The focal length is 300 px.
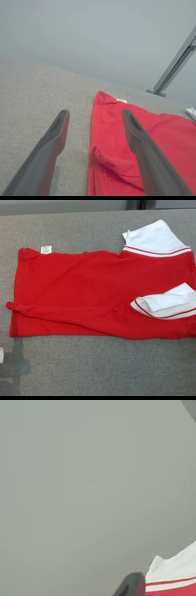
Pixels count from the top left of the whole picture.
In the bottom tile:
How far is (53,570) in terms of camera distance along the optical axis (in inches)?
34.97

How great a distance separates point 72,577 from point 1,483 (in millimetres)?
299

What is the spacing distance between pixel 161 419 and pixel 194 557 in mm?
365

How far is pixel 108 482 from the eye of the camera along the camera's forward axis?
70.6 cm

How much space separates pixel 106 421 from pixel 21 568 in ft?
1.63

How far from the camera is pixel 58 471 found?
73.2 cm

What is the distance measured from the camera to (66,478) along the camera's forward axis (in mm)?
735

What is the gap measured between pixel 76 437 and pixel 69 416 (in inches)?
1.59

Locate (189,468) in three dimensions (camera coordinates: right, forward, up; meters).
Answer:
(0.187, 0.628, 0.068)

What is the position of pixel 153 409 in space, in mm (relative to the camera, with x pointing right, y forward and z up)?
(106, 602, 169)

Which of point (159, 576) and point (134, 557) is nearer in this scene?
point (159, 576)

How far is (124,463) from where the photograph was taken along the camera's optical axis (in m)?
0.67

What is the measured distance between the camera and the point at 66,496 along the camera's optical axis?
0.76 meters

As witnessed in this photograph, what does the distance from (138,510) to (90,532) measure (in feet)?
0.48

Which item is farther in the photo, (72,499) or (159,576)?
(72,499)

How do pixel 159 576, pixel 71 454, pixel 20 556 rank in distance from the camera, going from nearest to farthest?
pixel 159 576, pixel 71 454, pixel 20 556

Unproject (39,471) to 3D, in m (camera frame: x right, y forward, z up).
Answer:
(-0.119, 0.747, 0.054)

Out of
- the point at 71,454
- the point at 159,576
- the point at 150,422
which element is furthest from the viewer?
the point at 71,454

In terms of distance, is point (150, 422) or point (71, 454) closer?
point (150, 422)

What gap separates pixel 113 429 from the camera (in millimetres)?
647

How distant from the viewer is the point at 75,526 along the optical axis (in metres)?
0.79

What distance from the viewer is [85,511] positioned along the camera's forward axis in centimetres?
76.1

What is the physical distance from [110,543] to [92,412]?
12.35 inches
